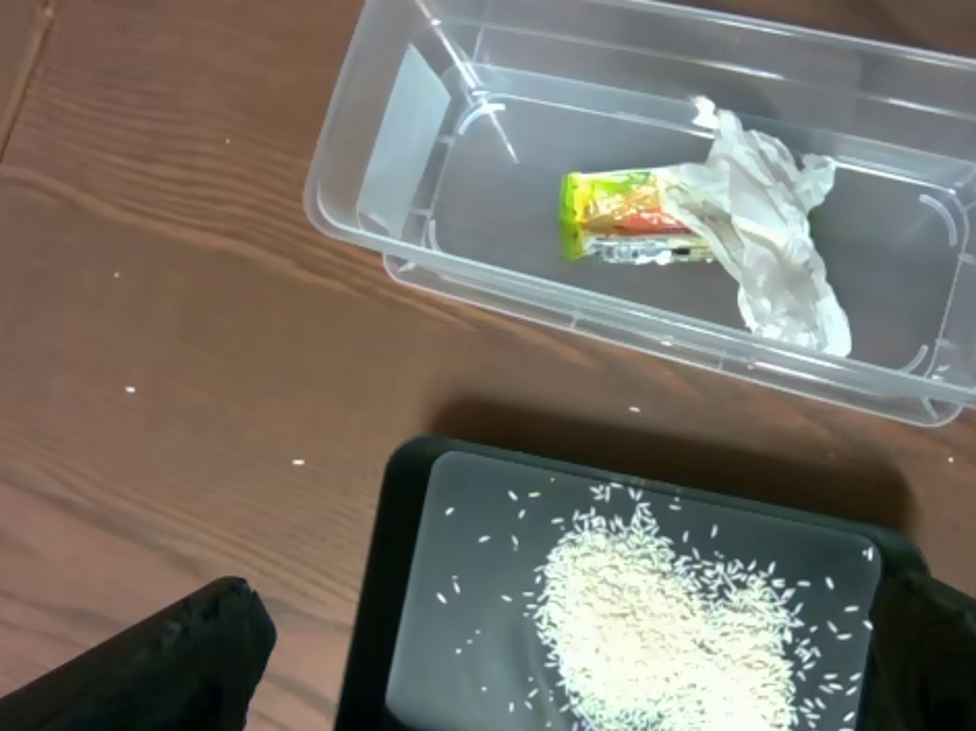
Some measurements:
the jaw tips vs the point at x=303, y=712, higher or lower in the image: Higher
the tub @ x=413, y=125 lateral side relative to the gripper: Left
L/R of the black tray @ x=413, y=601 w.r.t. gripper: Left
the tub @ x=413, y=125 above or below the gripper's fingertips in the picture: Above
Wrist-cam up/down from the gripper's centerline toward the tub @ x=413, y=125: Up
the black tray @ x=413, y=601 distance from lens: 38 cm
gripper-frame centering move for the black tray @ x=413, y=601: Left: 8 cm, down: 21 cm
